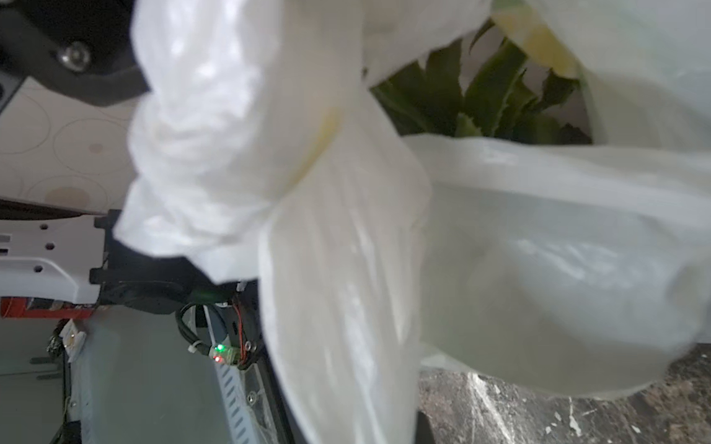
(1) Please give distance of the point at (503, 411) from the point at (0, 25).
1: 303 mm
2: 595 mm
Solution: 1
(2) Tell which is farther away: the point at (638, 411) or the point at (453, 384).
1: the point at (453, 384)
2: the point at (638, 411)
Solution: 1
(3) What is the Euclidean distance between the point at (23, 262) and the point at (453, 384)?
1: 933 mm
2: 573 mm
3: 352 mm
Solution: 3
